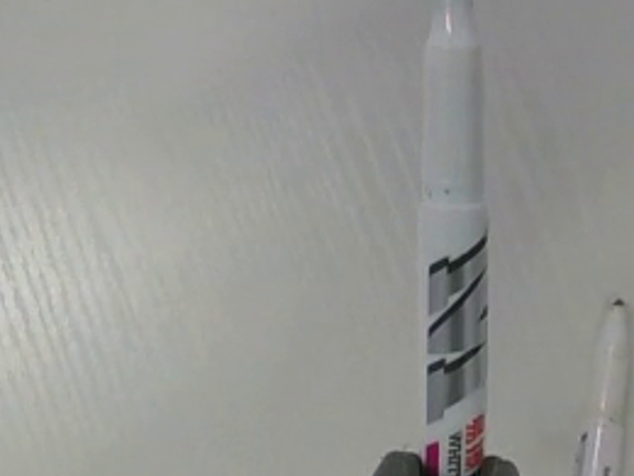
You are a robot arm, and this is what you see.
1. Note to self: check how much farther the spot at (535,369) is from the camera than the spot at (471,325). Reply in plain English.
My estimate is 9.6 centimeters.
2. Can you tell how far the spot at (52,396) is from the camera? Reply in plain English.
The camera is 23.6 centimeters from the spot at (52,396).
3. Report the depth value at the spot at (325,311). Reply in plain English.
Somewhere near 23.3 centimeters.
4. Camera-to-spot at (201,10) range? Reply in plain English.
Roughly 24.9 centimeters.
5. Estimate depth: the spot at (47,357). Reply in plain English.
I'd estimate 23.7 centimeters.
6. What's the camera's distance to the spot at (547,286)? Reply in plain English.
Estimated at 22.9 centimeters.
